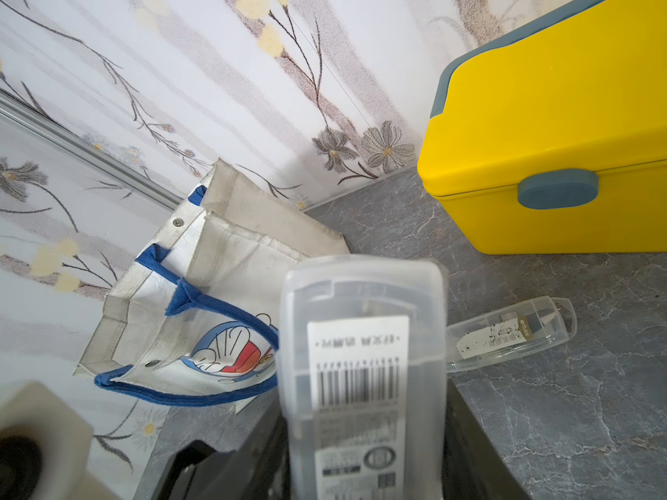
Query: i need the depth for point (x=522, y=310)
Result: 10.3 in
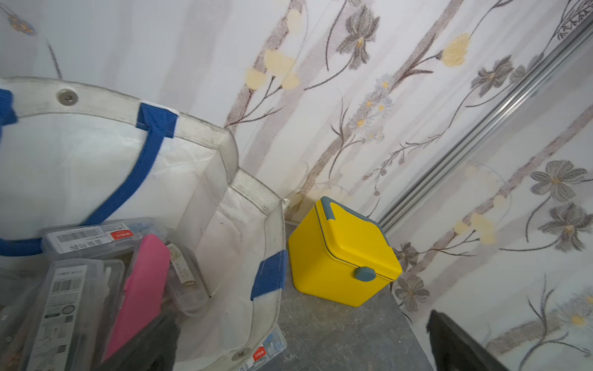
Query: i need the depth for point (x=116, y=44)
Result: 14.8 in
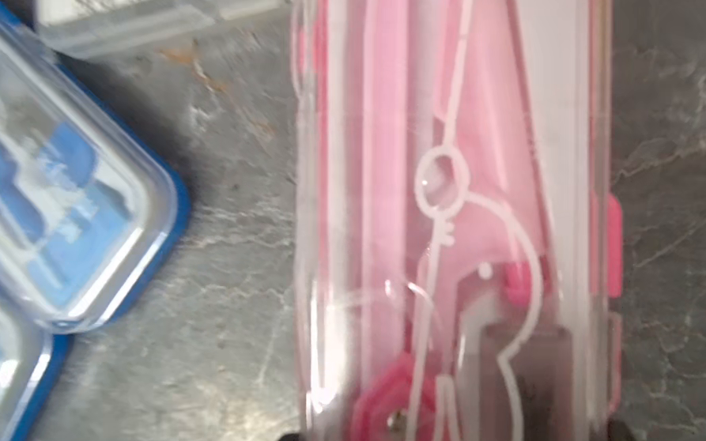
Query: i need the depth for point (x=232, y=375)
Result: 6.4 in
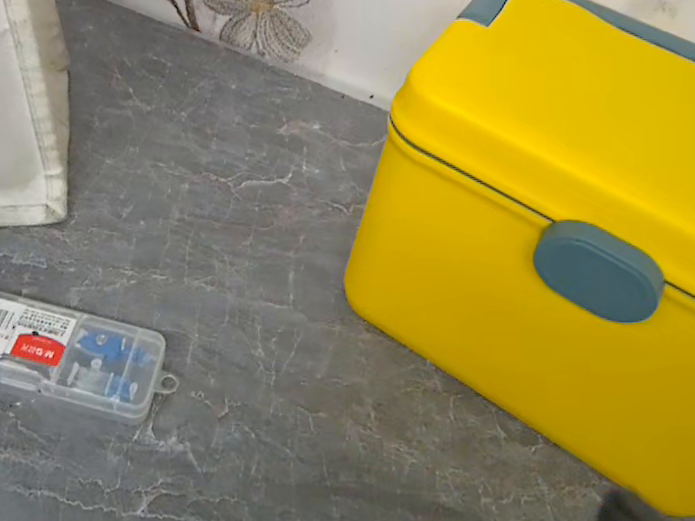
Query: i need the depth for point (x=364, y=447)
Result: 14.0 in
